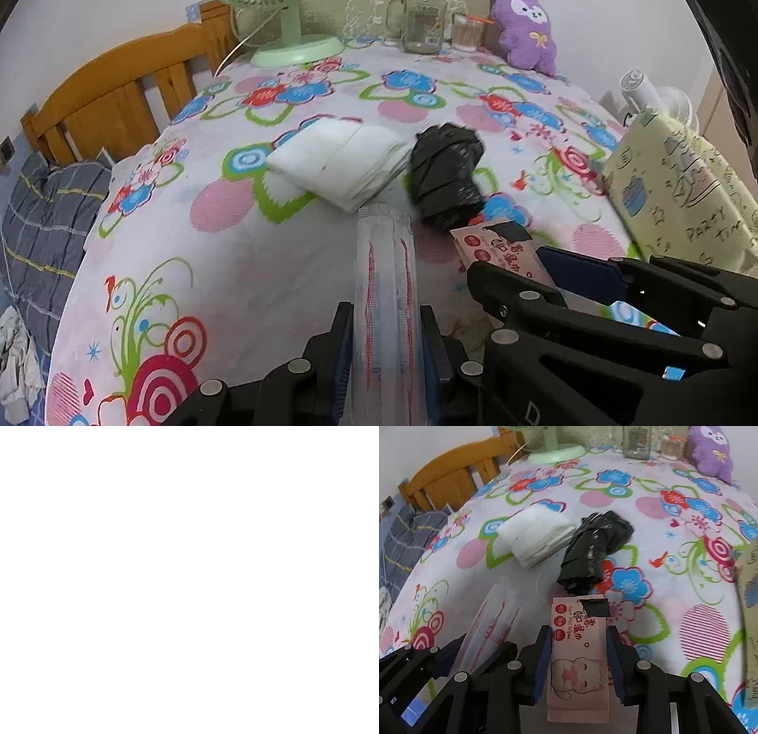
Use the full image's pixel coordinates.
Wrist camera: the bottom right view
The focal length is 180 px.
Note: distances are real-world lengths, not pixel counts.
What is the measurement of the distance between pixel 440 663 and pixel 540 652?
0.075 metres

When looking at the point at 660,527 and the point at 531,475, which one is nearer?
the point at 660,527

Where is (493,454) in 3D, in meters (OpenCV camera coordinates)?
(-0.293, -0.480, 0.523)

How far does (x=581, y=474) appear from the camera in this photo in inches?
12.80

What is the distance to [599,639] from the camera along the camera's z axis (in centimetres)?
11.2

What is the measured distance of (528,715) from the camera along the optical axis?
10.7 centimetres

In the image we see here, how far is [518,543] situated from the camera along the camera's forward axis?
189mm

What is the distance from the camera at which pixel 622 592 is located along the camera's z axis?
6.26 inches

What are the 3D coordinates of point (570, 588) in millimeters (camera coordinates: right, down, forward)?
(1, 7, 151)

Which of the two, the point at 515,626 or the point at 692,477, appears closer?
the point at 515,626

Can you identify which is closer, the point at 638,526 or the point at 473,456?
the point at 638,526

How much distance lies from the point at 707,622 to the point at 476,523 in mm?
351

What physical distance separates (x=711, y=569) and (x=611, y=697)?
0.170 meters

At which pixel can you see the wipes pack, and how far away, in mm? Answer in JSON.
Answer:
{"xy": [576, 666], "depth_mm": 106}

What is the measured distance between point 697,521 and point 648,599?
16.7 centimetres

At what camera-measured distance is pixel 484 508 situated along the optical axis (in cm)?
30.2

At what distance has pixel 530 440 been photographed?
50.1 centimetres

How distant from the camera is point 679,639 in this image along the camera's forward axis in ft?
0.409
